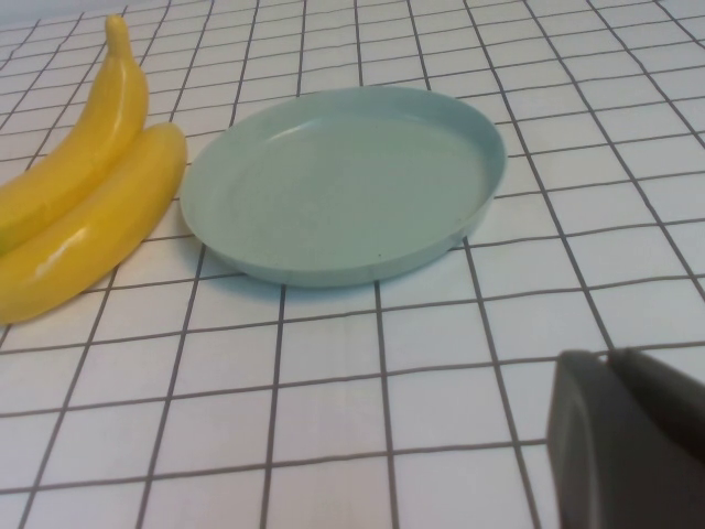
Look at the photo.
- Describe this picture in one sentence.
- A pale green plate sits beside two yellow bananas on a white surface with a dark grid pattern, with part of a dark gripper in the lower right corner.
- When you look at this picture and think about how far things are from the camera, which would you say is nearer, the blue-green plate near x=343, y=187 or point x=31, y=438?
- point x=31, y=438
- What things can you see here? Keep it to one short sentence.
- I can see two bananas, a pale green plate and part of a dark gripper.
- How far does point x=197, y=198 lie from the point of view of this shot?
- 15.6 in
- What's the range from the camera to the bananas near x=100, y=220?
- 13.9 in
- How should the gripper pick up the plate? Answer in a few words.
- Pinch it by the rim.
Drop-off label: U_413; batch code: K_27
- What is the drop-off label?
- The drop-off label is U_413.
